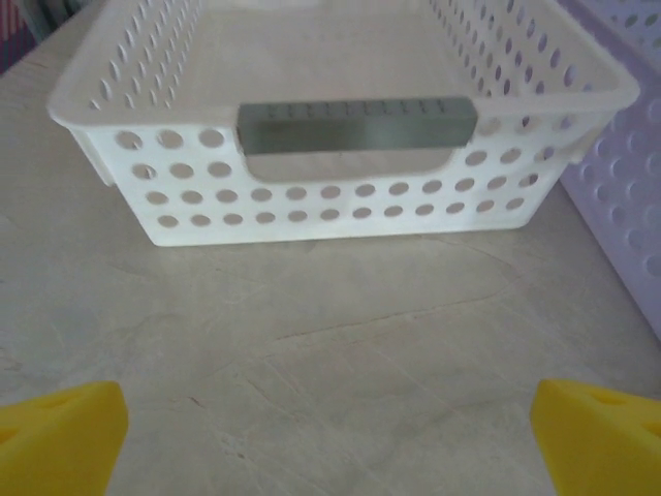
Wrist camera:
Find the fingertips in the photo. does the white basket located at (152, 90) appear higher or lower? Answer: The white basket located at (152, 90) is higher in the photo.
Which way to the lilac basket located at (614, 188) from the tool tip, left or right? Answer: Right, as far as I can tell.
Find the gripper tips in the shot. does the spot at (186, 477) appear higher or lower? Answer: The spot at (186, 477) is lower in the shot.
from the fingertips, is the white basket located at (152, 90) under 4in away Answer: no
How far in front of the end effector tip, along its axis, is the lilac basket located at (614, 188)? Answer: Something like 11.2cm.
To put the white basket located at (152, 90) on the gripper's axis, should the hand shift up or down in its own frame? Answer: You'd move up.
